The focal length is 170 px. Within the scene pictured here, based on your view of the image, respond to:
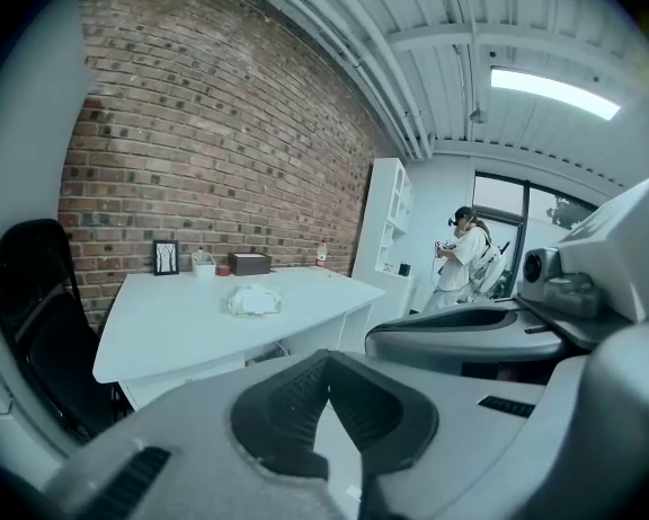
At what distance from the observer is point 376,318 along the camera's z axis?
1590 mm

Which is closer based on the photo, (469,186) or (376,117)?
(376,117)

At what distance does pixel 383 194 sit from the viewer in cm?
155.5

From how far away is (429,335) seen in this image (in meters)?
0.073

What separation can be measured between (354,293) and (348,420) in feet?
2.669

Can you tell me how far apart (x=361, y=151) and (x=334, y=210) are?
0.710 metres

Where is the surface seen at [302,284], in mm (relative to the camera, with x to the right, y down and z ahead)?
(-113, 127, 861)

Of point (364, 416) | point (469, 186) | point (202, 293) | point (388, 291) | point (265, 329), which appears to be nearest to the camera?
point (364, 416)

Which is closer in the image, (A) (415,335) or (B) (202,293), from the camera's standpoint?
(A) (415,335)

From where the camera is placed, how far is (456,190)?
2010 millimetres

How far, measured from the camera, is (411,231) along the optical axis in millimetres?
2341

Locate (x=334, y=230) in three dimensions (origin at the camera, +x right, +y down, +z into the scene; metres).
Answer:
(0.083, -0.257, 1.470)

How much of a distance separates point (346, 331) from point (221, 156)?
1.233 m

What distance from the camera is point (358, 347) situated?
1108mm

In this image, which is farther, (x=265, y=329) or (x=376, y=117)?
(x=376, y=117)

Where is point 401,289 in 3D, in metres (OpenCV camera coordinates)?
(0.708, 0.266, 1.464)

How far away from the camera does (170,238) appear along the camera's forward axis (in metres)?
0.606

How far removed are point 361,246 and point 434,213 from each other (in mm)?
1421

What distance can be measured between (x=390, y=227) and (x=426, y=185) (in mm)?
1283

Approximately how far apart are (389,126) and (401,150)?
1.926ft

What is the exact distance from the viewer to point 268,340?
1.297ft

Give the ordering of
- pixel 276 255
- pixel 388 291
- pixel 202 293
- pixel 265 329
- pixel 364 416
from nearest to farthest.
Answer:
pixel 364 416, pixel 265 329, pixel 202 293, pixel 276 255, pixel 388 291

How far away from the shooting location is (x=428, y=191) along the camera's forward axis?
221.6 cm
